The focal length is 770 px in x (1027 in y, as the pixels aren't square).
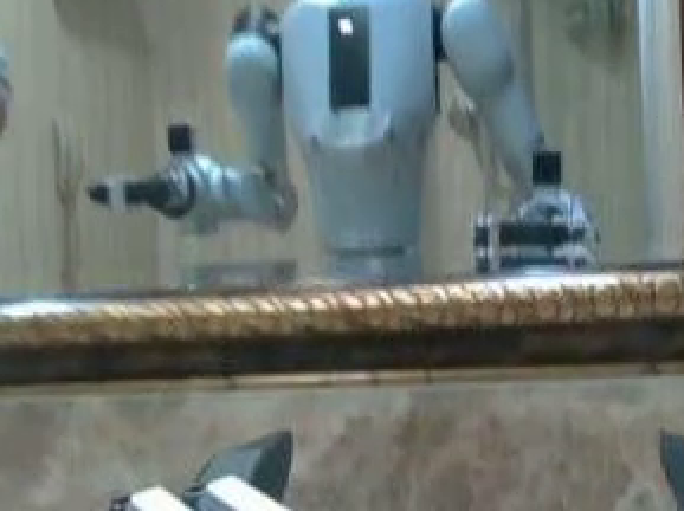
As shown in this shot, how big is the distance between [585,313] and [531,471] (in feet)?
0.303

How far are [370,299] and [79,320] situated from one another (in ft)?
0.714

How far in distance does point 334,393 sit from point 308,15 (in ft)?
2.980

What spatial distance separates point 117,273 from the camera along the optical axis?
2822mm

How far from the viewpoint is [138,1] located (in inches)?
117.90

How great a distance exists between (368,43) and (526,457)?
35.50 inches

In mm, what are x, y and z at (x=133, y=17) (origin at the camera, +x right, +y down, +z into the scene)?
(-772, -673, 2983)

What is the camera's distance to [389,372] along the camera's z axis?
0.546m

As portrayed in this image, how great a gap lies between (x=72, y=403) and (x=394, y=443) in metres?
0.246

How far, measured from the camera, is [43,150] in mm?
2595

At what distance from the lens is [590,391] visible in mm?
508

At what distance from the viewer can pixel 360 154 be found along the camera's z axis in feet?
4.402

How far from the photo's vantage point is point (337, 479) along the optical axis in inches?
21.92

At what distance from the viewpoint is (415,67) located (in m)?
1.343

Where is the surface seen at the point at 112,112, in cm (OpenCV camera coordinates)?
(-81.5, -38.9, 288.0)

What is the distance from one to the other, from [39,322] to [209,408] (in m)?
0.135

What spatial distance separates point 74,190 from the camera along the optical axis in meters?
2.639

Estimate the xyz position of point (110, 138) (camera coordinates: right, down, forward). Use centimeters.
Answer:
(-81.8, -31.7, 286.7)
